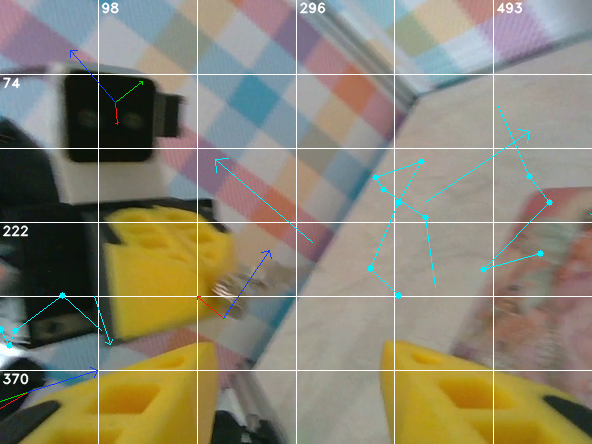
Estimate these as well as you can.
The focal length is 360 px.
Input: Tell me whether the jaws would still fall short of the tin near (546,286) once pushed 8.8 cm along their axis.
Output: yes
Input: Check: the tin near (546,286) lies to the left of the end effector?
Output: no
